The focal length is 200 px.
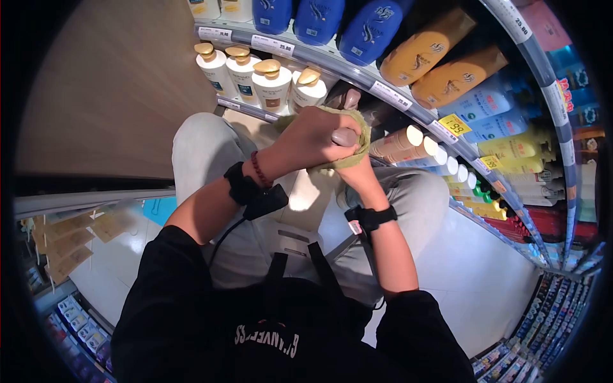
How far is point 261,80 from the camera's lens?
382mm

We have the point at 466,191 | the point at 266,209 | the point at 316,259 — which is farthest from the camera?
the point at 466,191

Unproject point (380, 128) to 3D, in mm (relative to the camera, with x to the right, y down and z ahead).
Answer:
(241, -221, 637)

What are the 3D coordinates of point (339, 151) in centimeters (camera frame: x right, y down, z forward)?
(3.5, -5.3, 25.0)

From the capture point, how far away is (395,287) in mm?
287

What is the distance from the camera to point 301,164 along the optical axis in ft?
0.784

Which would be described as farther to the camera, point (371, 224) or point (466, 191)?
point (466, 191)

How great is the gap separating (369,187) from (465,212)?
833 millimetres

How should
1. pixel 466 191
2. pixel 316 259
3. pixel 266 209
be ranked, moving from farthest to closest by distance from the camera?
pixel 466 191, pixel 316 259, pixel 266 209

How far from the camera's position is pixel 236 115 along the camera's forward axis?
728 mm

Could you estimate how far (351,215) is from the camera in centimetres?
35.6

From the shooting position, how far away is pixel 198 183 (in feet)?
0.876

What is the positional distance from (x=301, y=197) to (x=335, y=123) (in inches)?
22.99

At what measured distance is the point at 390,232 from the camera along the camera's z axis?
294 millimetres

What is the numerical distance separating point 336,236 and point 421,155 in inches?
18.71

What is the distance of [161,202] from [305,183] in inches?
21.93

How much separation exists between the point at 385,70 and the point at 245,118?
0.604m

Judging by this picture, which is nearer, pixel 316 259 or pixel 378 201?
pixel 378 201

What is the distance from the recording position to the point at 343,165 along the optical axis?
25.7cm

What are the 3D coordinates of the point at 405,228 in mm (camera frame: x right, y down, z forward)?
(174, 68, 331)

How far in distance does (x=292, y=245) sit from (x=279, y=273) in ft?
0.599

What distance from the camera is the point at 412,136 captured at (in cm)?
42.5
